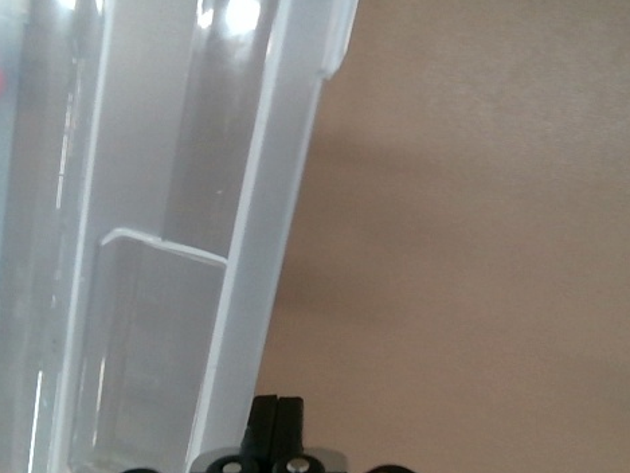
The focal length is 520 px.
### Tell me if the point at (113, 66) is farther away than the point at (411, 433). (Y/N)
N.

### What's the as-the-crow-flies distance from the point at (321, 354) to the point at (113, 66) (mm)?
Approx. 204 millimetres.

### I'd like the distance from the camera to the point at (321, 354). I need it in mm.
Approx. 331 millimetres.

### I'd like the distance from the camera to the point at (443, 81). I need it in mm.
Approx. 284 millimetres.

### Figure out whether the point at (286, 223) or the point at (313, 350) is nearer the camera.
The point at (286, 223).

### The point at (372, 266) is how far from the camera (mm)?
Approx. 314 millimetres.

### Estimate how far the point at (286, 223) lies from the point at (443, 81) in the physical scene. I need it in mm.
Approx. 179 millimetres.

